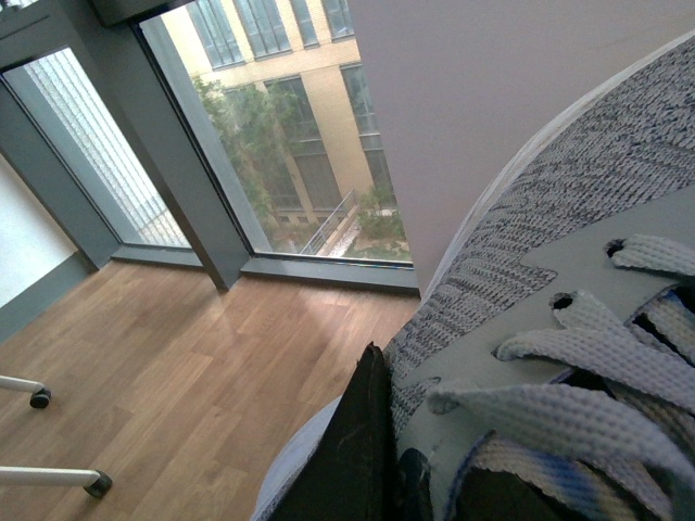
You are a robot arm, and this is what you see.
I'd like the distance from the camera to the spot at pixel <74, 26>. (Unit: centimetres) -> 100.3 centimetres
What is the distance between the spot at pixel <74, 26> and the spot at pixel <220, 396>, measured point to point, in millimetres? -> 960 millimetres
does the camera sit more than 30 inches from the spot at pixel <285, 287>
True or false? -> True
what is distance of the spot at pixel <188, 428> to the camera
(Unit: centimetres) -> 107.0 centimetres
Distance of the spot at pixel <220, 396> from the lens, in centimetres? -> 112.8 centimetres
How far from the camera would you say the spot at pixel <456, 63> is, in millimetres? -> 471 millimetres
